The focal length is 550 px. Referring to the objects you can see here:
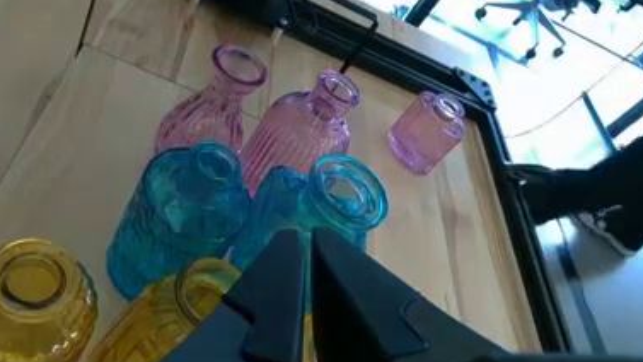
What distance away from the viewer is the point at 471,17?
3630mm

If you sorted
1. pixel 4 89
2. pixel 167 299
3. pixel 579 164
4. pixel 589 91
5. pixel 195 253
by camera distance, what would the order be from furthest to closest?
pixel 589 91 > pixel 579 164 > pixel 4 89 > pixel 195 253 > pixel 167 299

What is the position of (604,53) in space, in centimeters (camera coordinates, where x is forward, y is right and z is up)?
(378.5, 179.7, 82.2)

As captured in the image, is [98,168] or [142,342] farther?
[98,168]

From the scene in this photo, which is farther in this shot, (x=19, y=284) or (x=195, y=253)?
(x=195, y=253)

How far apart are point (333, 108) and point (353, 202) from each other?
8.3cm

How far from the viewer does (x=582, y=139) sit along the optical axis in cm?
325.9

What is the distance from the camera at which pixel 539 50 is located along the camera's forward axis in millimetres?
3710

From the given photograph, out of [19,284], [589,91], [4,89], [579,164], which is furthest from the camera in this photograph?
[589,91]

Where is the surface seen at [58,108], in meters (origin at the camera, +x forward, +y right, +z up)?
(0.383, -0.191, 0.053)

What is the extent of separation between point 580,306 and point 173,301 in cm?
228.4

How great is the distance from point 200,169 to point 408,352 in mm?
233

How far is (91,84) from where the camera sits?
0.413 meters

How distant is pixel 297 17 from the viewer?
0.699 meters

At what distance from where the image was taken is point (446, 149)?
621 millimetres

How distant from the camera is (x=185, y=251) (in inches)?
11.32

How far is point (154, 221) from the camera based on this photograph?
0.283 meters

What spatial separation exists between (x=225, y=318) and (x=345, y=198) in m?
0.221

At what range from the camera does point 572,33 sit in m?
3.756

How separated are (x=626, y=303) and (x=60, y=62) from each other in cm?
246.3

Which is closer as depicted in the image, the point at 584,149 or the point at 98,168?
the point at 98,168

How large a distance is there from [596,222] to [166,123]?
8.479ft

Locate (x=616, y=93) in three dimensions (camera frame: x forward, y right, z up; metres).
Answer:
(3.638, 1.790, 0.545)
